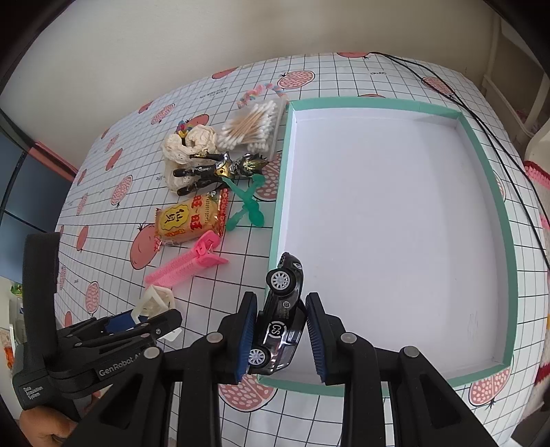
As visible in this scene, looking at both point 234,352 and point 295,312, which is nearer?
point 234,352

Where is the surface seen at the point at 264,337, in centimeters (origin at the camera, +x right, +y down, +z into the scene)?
(-0.7, 4.8, 10.3)

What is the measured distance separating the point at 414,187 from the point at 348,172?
84 millimetres

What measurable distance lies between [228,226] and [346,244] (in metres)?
0.137

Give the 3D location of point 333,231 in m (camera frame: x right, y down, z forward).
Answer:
(0.058, -0.014, 0.215)

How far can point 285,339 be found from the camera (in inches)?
4.11

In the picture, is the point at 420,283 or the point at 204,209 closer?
the point at 420,283

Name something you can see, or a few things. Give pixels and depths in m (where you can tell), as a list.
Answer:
- green-rimmed white tray (481, 144)
- black cable (498, 144)
- black toy car (282, 309): 0.108 m

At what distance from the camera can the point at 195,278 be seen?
9.29 inches

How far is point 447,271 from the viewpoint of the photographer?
0.172m

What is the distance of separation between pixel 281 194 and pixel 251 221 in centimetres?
4.7

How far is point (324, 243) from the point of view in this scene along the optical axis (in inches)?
8.39

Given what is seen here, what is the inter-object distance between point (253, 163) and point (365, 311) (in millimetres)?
218

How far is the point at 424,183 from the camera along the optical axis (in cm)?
20.5

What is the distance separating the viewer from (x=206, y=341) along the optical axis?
0.073 m

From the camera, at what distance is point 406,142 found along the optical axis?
8.90 inches

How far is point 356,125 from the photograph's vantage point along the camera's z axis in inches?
9.88

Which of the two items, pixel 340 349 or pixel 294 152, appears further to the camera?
pixel 294 152
